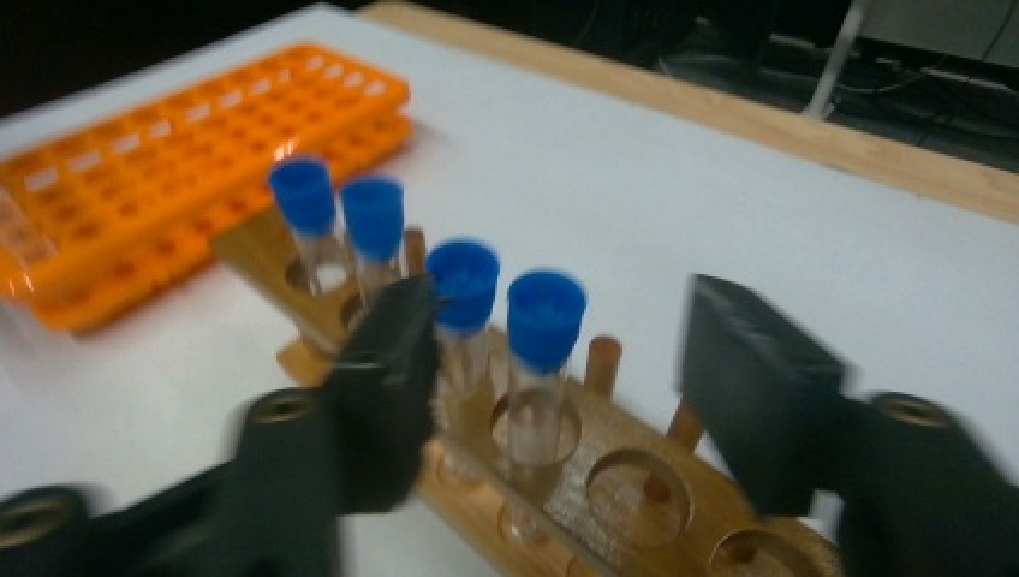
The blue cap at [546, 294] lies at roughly 11 centimetres from the camera.
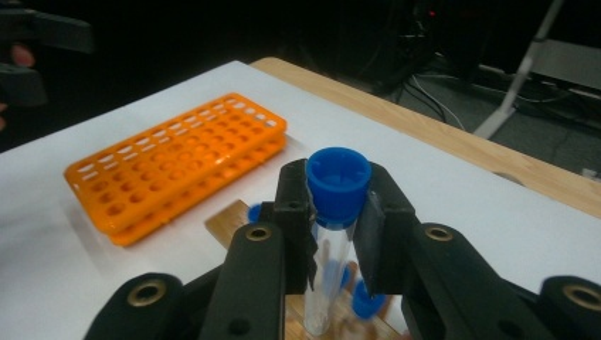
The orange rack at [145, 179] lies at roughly 34 centimetres from the camera.
